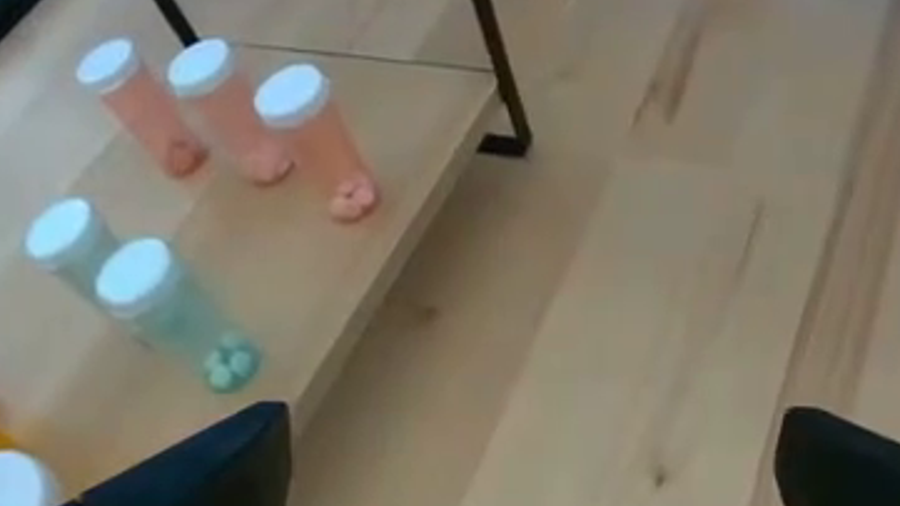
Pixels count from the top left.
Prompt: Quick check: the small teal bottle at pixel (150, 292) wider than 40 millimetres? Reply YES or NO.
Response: NO.

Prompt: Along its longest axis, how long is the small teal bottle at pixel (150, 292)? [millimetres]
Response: 66

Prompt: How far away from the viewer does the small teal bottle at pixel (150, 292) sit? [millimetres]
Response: 249

